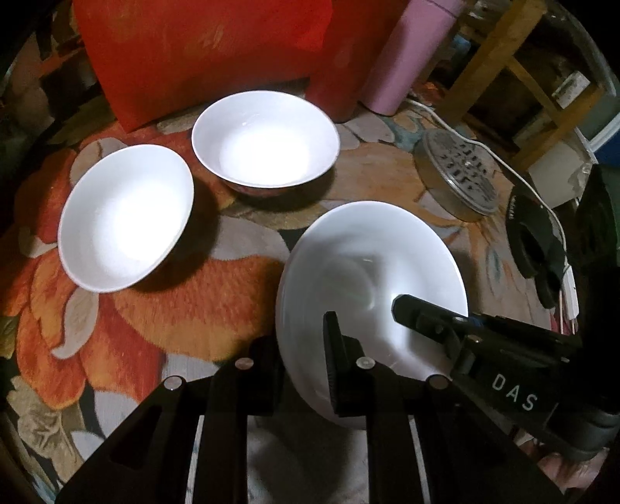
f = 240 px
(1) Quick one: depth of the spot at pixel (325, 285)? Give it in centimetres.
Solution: Maybe 13.3 cm.
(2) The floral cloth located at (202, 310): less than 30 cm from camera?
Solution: Yes
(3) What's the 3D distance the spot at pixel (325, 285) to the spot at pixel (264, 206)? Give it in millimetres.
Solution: 96 mm or so.
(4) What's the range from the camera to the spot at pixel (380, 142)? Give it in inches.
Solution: 10.3 in.
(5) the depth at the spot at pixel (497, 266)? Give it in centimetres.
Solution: Depth: 24.8 cm.
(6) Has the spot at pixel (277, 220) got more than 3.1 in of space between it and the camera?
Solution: Yes
